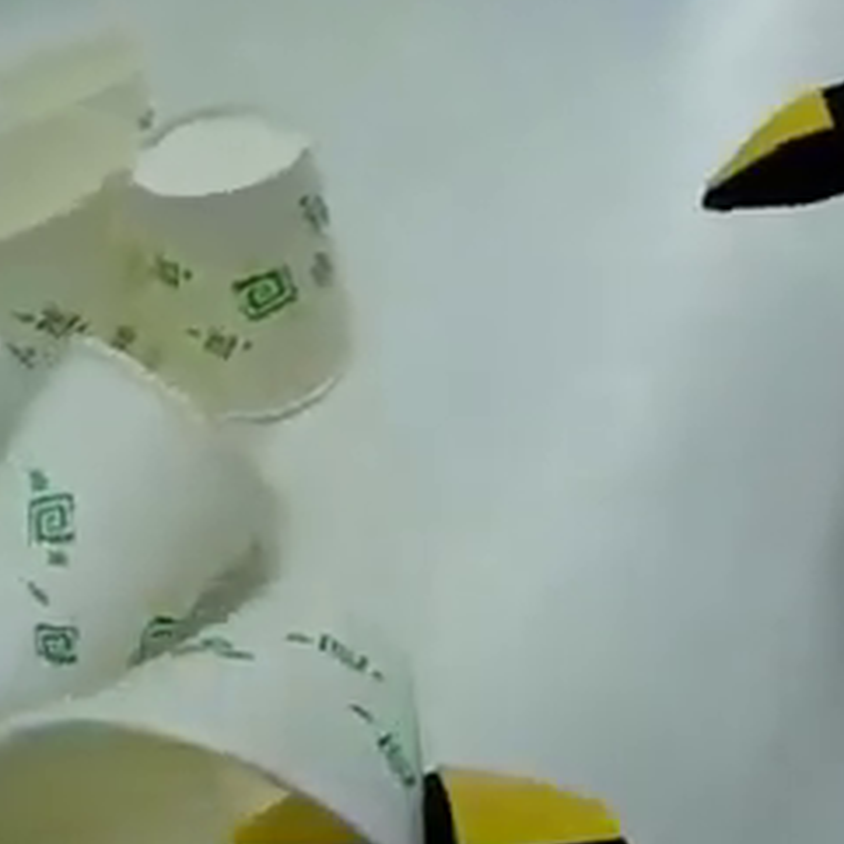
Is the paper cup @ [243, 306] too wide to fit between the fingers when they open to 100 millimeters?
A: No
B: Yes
A
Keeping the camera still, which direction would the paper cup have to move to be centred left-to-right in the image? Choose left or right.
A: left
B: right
B
